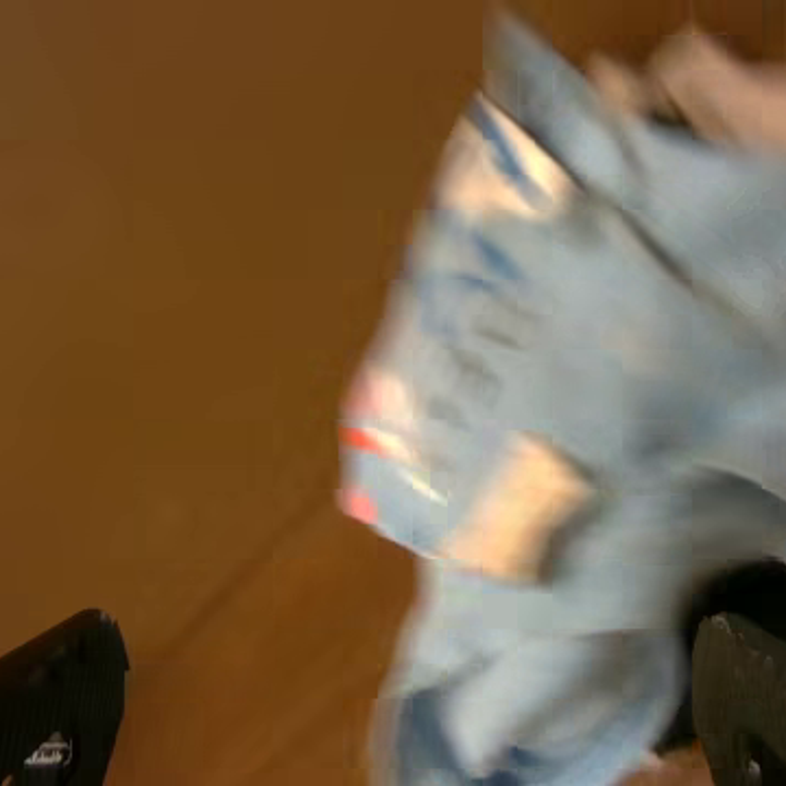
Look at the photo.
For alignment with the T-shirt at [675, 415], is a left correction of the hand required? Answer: No.
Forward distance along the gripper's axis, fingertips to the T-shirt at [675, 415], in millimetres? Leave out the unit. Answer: 95
